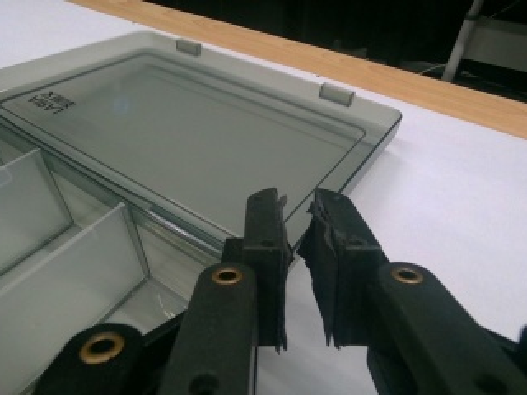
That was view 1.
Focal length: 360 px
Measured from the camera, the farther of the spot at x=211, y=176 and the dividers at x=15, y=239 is the spot at x=211, y=176.
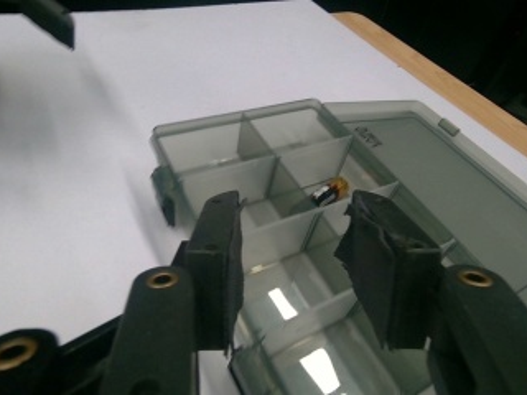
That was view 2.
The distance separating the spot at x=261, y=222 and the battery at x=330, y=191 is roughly 55 mm.
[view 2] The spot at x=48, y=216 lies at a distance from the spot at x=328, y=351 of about 186 mm.
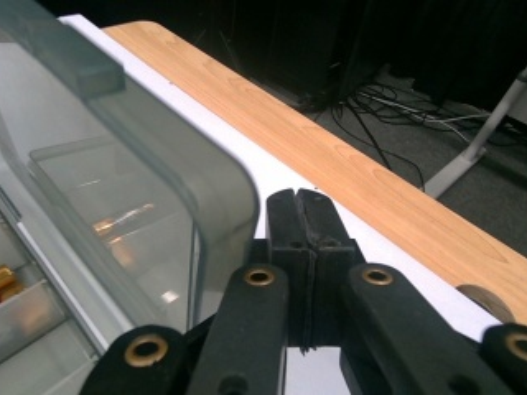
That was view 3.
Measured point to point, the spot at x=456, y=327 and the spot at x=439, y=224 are 112 mm apart.
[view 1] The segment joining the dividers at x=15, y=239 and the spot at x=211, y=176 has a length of 84 mm.
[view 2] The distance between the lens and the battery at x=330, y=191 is 254 mm.
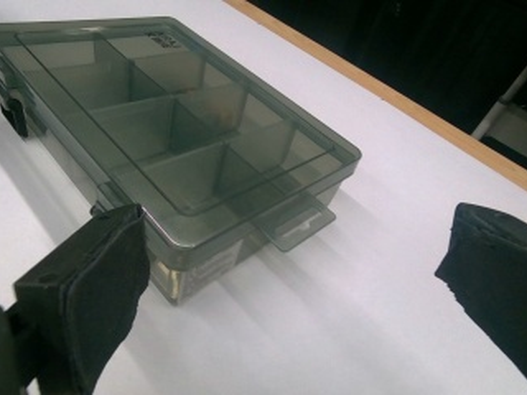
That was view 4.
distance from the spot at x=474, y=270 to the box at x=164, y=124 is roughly 186 mm
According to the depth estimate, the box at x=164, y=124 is 219 mm from the camera.
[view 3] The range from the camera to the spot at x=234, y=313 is 61 mm.
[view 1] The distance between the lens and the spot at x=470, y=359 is 48 mm.
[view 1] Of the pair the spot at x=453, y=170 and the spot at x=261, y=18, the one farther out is the spot at x=261, y=18.
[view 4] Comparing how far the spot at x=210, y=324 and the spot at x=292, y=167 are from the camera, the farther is the spot at x=292, y=167.
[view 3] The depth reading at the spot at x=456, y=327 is 229 mm.
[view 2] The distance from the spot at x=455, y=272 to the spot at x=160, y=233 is 190 mm.
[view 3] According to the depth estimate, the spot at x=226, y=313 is 61 mm from the camera.
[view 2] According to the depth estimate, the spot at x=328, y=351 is 190 mm from the camera.
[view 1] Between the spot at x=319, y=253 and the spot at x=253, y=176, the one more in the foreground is the spot at x=319, y=253.
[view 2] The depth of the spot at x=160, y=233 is 227 mm.
